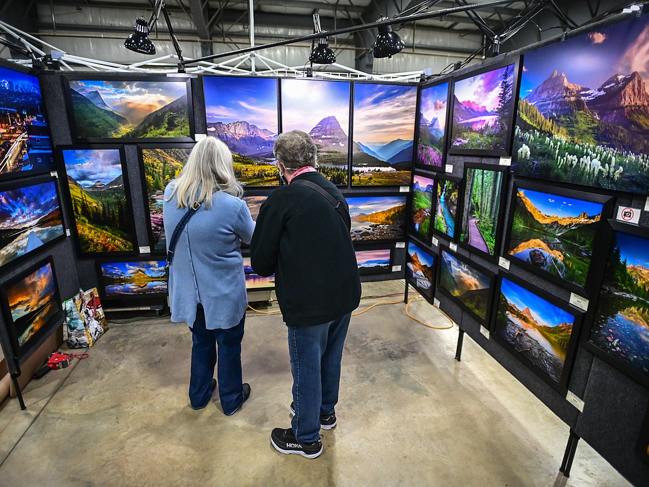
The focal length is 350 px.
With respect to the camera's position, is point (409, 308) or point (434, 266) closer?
point (434, 266)

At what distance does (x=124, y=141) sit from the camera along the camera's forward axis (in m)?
2.76

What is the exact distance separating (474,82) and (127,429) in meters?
2.91

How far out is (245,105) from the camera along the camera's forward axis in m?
2.89

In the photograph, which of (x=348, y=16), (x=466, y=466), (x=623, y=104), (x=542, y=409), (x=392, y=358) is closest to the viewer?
(x=623, y=104)

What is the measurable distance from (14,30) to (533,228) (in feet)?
13.1

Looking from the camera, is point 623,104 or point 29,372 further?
point 29,372

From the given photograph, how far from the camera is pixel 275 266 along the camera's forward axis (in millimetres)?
1518

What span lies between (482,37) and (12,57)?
8144 mm

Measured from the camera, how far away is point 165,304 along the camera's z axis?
3.22m

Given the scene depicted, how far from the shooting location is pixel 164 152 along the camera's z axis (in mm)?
2828

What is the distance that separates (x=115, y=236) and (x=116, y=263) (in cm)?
25

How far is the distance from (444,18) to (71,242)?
6.29 meters

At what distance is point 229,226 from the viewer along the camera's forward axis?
5.65ft

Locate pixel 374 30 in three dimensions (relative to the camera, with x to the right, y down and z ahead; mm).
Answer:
(875, -3728, 6183)

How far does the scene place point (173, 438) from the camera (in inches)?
74.9

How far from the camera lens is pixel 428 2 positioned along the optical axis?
86.2 inches

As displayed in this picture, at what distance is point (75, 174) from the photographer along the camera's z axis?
274 cm

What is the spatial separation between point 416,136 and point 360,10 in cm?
422

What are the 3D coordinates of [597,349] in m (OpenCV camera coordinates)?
(1.17, 0.45, 1.51)

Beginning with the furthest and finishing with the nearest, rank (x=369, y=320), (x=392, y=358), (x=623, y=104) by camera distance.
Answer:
(x=369, y=320) > (x=392, y=358) > (x=623, y=104)

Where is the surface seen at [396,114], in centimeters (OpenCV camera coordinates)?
(63, -114, 312)

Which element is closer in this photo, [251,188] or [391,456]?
[391,456]
